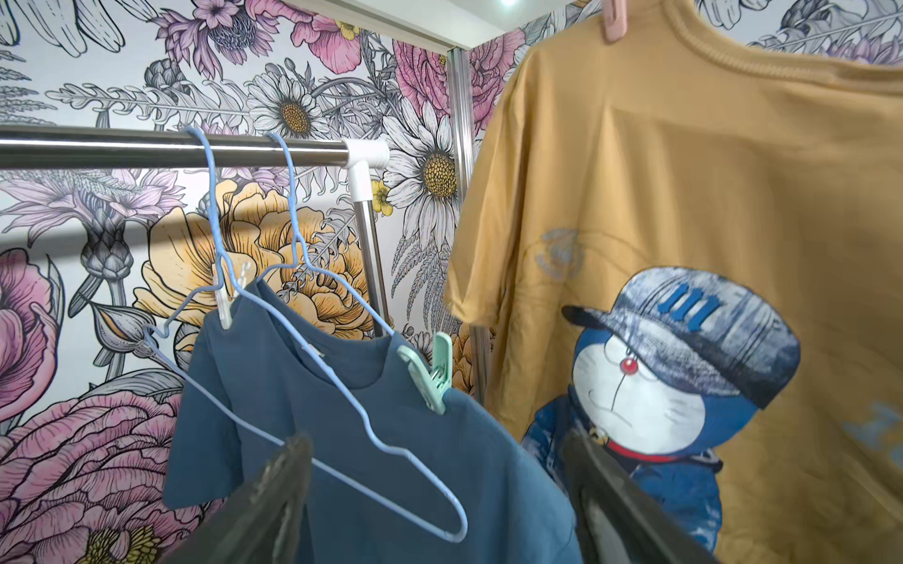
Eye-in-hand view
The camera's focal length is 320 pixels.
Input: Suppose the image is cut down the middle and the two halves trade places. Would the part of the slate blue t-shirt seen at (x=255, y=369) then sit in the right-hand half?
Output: yes
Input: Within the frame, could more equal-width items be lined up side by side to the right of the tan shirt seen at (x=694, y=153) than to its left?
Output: no
